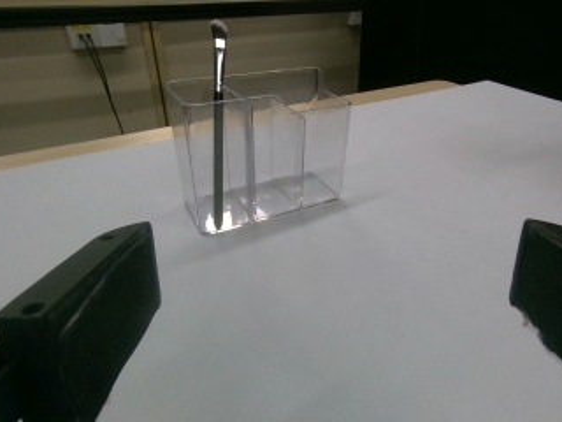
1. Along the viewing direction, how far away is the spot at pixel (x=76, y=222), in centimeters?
approx. 30.9 centimeters
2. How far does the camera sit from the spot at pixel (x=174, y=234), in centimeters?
approx. 29.5 centimeters
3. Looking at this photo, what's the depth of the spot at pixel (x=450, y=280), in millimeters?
approx. 252 millimeters
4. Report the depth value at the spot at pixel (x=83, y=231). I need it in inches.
approx. 11.8 inches
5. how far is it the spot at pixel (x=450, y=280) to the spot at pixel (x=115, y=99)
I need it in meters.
approx. 1.439 meters
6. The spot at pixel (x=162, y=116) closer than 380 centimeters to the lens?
yes
